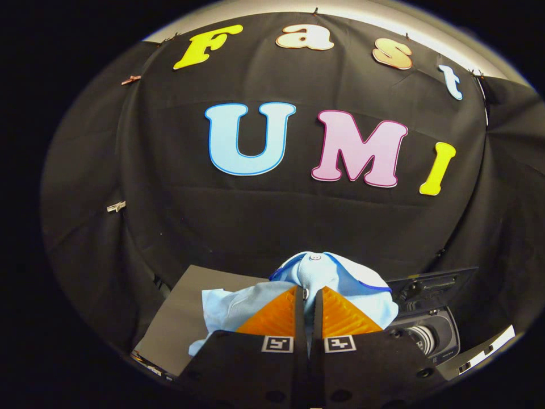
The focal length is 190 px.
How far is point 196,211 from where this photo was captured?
79.5cm

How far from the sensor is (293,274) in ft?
0.485

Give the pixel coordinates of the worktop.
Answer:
(188,318)

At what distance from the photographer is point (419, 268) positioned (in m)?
0.839

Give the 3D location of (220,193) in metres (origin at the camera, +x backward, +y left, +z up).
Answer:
(-0.752, 0.217, 0.050)

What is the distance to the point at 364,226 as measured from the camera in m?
0.760

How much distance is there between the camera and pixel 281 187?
72.4 centimetres

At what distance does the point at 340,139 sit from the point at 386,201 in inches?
14.52

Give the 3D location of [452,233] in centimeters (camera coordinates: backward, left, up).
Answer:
(-71.1, -105.9, -19.0)

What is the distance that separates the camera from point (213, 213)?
2.603 feet

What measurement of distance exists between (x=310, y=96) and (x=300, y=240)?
2.264ft

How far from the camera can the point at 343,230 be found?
2.563ft

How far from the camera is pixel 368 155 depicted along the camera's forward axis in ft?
2.084

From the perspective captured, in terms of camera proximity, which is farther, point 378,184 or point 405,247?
point 405,247

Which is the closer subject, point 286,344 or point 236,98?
point 286,344

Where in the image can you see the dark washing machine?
(432,332)

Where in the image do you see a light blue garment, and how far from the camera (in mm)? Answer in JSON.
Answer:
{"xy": [330, 278], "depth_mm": 137}

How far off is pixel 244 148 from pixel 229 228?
0.396m

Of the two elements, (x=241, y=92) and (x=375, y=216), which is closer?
(x=241, y=92)

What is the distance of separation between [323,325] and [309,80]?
764 mm
